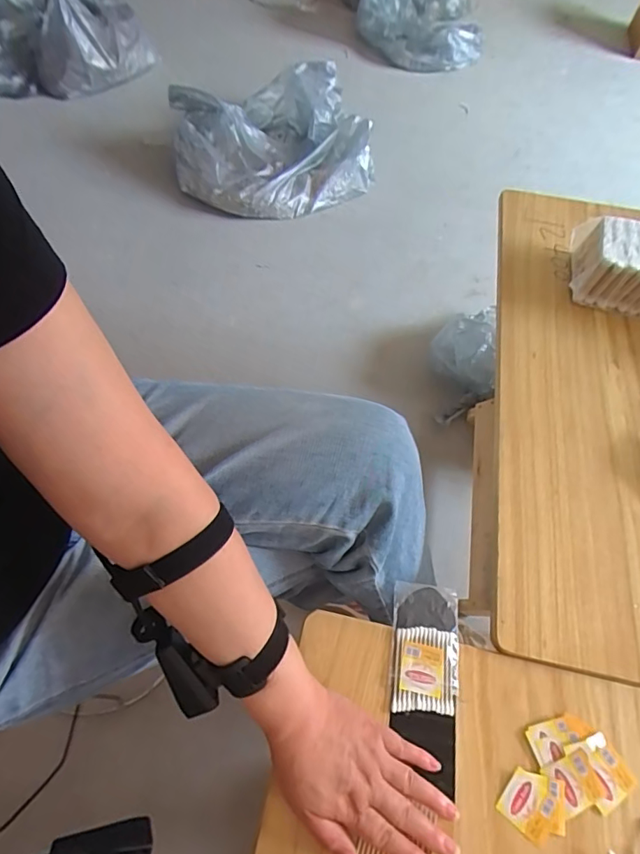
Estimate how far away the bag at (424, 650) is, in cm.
47.1
